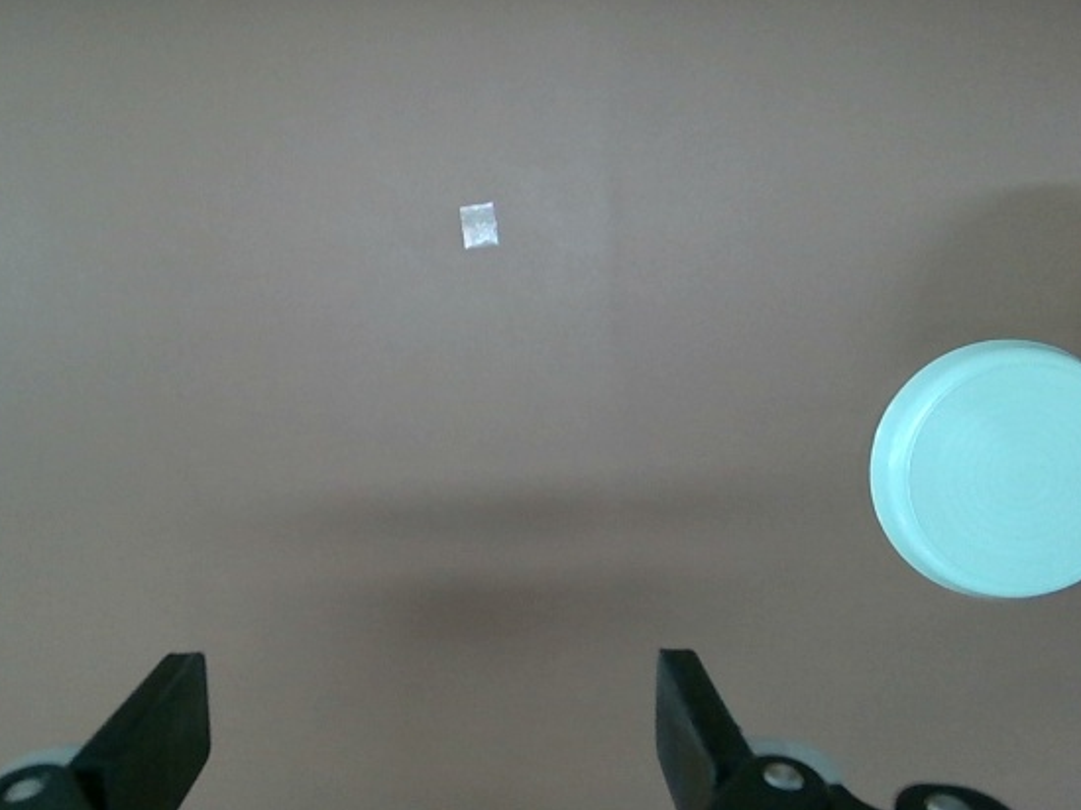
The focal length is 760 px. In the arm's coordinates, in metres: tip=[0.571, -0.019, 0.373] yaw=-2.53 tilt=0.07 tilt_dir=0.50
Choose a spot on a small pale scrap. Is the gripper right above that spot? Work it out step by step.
Small pale scrap: at (480, 229)
Spot straight below the gripper: (503, 425)
Error right in the image: about -0.013 m
Error up in the image: about 0.137 m
Image right, in the arm's axes = (cos(yaw), sin(yaw)) = (cos(-2.53), sin(-2.53)) = (-0.819, -0.574)
Image up, in the arm's axes = (-sin(yaw), cos(yaw)) = (0.574, -0.819)
Move = error right * image right + error up * image up = -0.013 * (-0.819, -0.574) + 0.137 * (0.574, -0.819) = (0.089, -0.105) m
New position = tip + move = (0.571, -0.019) + (0.089, -0.105) = (0.660, -0.124) m
Length of the move = sqrt(0.089^2 + (-0.105)^2) = 0.138 m
Lined up (within 0.02 m)? 0.138 >= 0.02, so no
